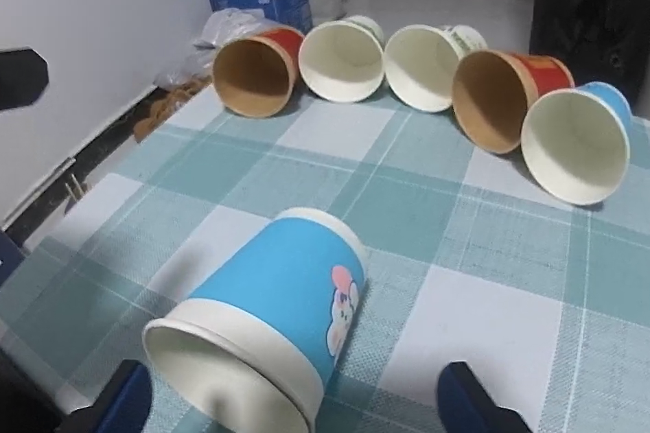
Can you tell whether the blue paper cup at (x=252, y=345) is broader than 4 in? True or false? false
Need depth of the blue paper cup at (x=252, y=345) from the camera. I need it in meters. 0.124 m or so.
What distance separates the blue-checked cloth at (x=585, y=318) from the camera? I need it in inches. Roughly 6.9 in from the viewpoint.
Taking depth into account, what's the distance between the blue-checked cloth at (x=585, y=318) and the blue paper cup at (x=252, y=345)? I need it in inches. Around 6.5 in, point to point.
